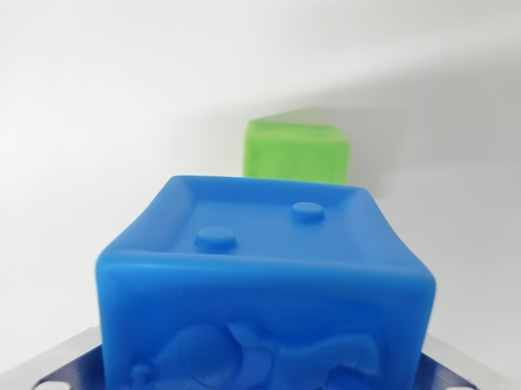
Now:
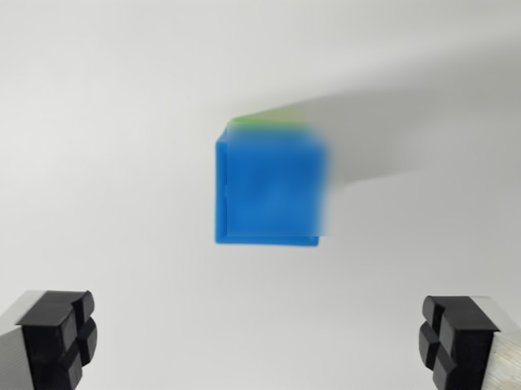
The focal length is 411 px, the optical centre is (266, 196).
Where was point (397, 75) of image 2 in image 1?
[442, 70]
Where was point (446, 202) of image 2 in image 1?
[494, 218]
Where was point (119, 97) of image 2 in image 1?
[116, 96]
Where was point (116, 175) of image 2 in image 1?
[113, 186]
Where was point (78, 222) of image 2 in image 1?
[69, 240]
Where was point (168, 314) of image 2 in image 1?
hidden
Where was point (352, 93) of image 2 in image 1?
[388, 92]
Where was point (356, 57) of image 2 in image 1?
[394, 49]
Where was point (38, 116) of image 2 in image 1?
[22, 118]
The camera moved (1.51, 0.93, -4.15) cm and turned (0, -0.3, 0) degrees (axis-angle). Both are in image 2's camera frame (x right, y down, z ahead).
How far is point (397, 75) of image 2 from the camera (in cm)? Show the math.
In image 1: (442, 70)
Lens distortion: small
With the camera's turn undone = (442, 70) rotated by (0, 0.3, 0) degrees = (445, 70)
Shift in x = 445 - 397 = 48 px
Pixels from centre = 445 - 266 = 179 px
Depth = (focal length × move right - pixels from centre × move ahead) / shift = (411 × 1.51 - 179 × (-4.15)) / 48 = (620.61 - (-742.85)) / 48 = 1363.46 / 48 = 28.4 cm
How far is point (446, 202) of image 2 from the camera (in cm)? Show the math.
In image 1: (494, 218)
Lens distortion: small
With the camera's turn undone = (494, 218) rotated by (0, 0.3, 0) degrees = (497, 218)
Shift in x = 497 - 446 = 51 px
Pixels from centre = 497 - 266 = 231 px
Depth = (focal length × move right - pixels from centre × move ahead) / shift = (411 × 1.51 - 231 × (-4.15)) / 51 = (620.61 - (-958.65)) / 51 = 1579.26 / 51 = 31.0 cm
